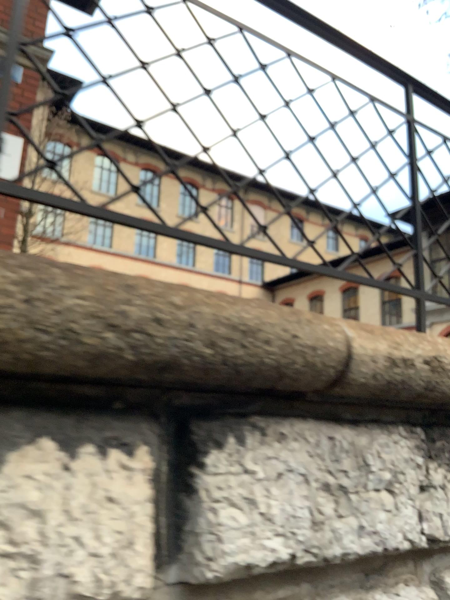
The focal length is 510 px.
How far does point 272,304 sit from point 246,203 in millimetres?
348

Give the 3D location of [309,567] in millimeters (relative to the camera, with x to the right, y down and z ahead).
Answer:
(205, 656, 1217)

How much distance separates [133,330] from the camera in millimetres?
896

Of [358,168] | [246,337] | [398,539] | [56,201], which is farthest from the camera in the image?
[358,168]

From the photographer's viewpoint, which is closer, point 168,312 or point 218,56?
point 168,312

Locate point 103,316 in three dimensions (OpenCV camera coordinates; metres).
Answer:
(-0.21, 0.04, 0.87)

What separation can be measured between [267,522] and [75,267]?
0.66 meters

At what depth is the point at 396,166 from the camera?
5.84ft

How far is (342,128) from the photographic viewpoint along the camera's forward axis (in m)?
1.64

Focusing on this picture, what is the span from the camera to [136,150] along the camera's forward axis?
3.92 ft

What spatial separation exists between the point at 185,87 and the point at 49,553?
110 centimetres

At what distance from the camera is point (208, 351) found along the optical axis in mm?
979

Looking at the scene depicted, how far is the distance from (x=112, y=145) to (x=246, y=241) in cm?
41

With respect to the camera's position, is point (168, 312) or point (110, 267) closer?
point (168, 312)

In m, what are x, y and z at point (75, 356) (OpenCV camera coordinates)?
(-0.25, 0.11, 0.86)

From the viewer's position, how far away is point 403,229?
5.68ft

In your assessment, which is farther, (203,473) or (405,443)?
(405,443)

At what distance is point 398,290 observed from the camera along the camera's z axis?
163 centimetres

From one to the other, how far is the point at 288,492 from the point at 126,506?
0.38m

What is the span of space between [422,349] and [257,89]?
33.5 inches

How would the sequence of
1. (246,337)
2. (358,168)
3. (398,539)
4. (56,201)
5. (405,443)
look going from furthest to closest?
(358,168) > (405,443) > (398,539) > (56,201) > (246,337)

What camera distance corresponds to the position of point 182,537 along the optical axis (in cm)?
101

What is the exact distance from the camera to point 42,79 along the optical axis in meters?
1.13
